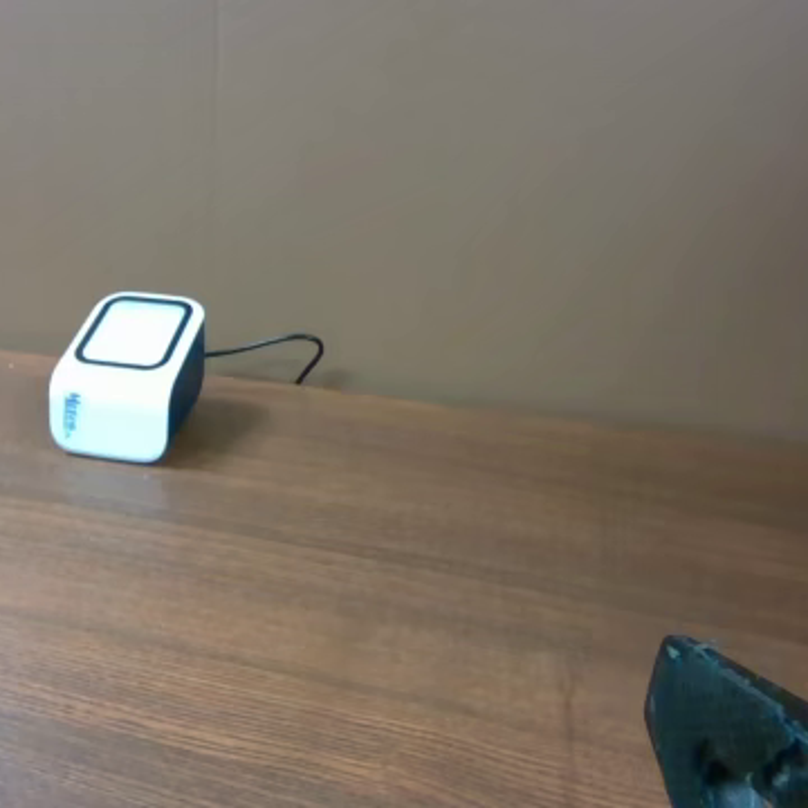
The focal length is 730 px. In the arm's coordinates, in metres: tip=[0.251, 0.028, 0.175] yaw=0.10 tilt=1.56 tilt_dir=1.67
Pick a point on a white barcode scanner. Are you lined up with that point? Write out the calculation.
White barcode scanner: pixel (129, 373)
Spot straight below the gripper: below the picture
Offset right in the picture ≈ -0.115 m
Offset up in the picture ≈ 0.398 m
Picture right, in the arm's axes = (cos(yaw), sin(yaw)) = (cos(0.10), sin(0.10)) = (0.995, 0.100)
Picture up, in the arm's axes = (-sin(yaw), cos(yaw)) = (-0.100, 0.995)
Move = offset right · picture right + offset up · picture up = -0.115 · (0.995, 0.100) + 0.398 · (-0.100, 0.995) = (-0.154, 0.385) m
Target = tip + move = (0.251, 0.028) + (-0.154, 0.385) = (0.097, 0.413) m
Distance to move = √((-0.154)² + 0.385²) = 0.415 m
Lined up (within 0.02 m)? 0.415 ≥ 0.02, so no
